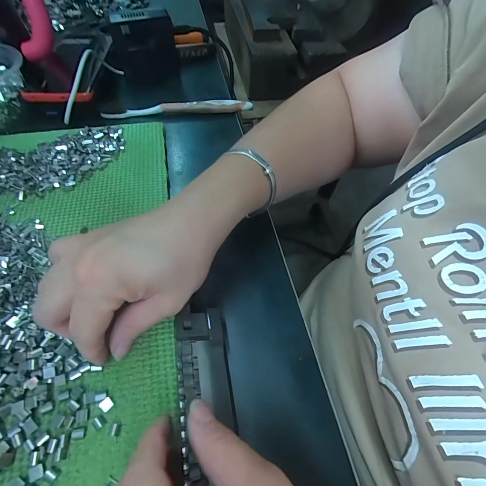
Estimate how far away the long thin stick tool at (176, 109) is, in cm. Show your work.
Edge pixels: (100, 112), (252, 105)
True span across the line of sight ~ 19.1 cm
Apparent span = sqrt((252 - 100)**2 + (112 - 105)**2) = 152 px
Focal length ~ 280 px
Depth = focal length * true span / apparent span = 280 * 19.1 / 152 = 35.2 cm
